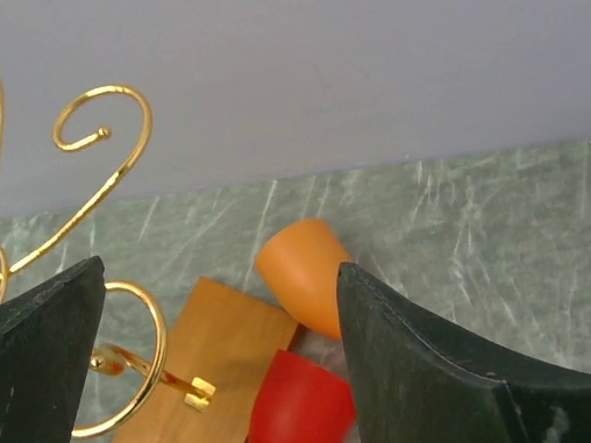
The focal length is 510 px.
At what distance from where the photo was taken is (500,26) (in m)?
0.416

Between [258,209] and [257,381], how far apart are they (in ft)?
0.642

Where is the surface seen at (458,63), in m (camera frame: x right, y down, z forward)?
(0.140, -0.137, 0.451)

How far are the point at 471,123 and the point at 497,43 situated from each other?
103mm

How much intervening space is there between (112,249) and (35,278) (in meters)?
0.108

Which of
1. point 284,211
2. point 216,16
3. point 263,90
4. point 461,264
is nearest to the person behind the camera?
point 216,16

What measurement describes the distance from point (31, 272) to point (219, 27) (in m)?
0.404

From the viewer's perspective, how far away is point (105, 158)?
0.558 meters

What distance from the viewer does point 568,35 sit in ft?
1.402

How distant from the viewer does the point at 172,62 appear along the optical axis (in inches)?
17.15

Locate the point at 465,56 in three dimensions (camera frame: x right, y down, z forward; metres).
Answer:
(0.143, -0.141, 0.444)

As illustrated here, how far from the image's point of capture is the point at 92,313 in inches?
5.34

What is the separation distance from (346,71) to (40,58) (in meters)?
0.275

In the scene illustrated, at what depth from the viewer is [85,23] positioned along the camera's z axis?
0.395 m

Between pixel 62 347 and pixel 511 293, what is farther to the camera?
pixel 511 293

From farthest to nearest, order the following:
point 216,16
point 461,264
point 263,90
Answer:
point 461,264 → point 263,90 → point 216,16

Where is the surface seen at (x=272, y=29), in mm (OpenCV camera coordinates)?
(-19, -157, 409)

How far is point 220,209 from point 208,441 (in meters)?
0.253

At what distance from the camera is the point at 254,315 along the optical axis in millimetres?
505

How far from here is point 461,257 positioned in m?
0.514

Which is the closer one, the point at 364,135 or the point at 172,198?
the point at 364,135

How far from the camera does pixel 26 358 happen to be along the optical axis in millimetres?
92

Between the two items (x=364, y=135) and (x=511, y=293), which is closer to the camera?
(x=511, y=293)
